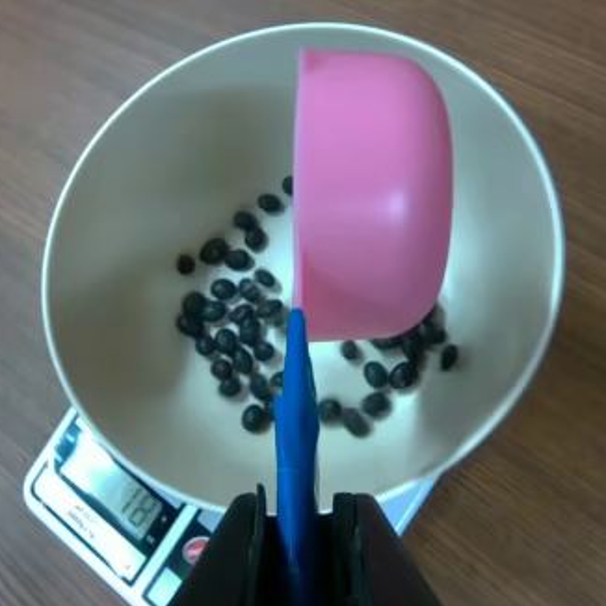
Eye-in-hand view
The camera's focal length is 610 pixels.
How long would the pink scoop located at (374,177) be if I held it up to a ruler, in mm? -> 64
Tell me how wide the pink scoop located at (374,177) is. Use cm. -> 3.4
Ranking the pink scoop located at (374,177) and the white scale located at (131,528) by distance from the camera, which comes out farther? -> white scale
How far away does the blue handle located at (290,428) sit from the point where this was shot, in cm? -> 8.9
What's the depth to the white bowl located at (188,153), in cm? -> 24.2
